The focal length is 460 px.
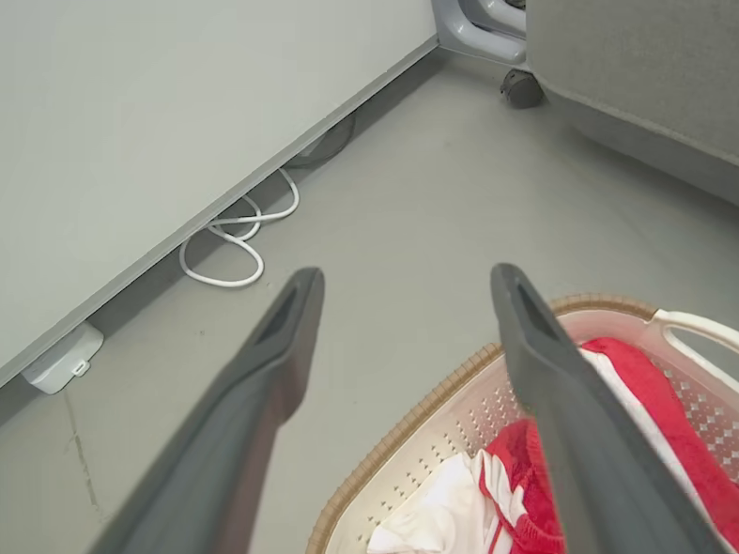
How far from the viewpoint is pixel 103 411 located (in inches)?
23.26

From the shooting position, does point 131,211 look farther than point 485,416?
Yes

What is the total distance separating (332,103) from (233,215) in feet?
0.73

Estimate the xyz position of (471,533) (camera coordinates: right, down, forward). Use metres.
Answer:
(0.071, 0.177, 0.321)

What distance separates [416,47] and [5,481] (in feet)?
2.57

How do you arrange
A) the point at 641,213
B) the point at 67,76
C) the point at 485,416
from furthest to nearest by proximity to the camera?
1. the point at 641,213
2. the point at 67,76
3. the point at 485,416

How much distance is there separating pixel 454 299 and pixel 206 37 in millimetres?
399

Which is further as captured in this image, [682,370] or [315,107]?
[315,107]

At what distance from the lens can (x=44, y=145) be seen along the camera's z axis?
1.538 ft

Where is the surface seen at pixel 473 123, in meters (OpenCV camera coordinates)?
(0.160, -0.235, 0.677)

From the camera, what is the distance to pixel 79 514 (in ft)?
1.73

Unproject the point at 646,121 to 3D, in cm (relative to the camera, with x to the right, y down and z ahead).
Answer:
(27.2, -15.2, 41.6)

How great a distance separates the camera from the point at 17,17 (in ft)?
1.31

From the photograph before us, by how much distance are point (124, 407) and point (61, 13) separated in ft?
1.40

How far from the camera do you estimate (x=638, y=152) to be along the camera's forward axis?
1.541 ft

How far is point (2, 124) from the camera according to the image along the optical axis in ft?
1.44

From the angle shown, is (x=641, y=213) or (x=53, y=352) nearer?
(x=641, y=213)

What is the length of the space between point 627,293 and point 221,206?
1.678ft

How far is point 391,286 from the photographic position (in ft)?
1.84

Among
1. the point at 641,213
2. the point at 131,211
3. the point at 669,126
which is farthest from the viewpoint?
the point at 131,211

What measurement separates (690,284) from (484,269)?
0.22 m

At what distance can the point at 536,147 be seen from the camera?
611 millimetres

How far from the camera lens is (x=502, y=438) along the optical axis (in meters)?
0.36
